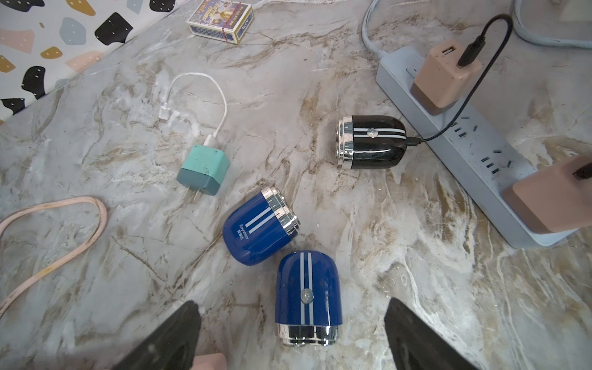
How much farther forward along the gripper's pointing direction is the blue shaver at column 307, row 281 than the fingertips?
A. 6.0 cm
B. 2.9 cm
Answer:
A. 6.0 cm
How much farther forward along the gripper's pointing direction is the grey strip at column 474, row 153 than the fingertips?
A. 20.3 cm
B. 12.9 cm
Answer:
B. 12.9 cm
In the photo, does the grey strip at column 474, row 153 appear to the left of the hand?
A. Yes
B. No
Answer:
B. No
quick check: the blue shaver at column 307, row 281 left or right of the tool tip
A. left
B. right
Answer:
B. right
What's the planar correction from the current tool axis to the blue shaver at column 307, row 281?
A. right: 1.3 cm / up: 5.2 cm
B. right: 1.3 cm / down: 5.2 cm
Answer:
B. right: 1.3 cm / down: 5.2 cm
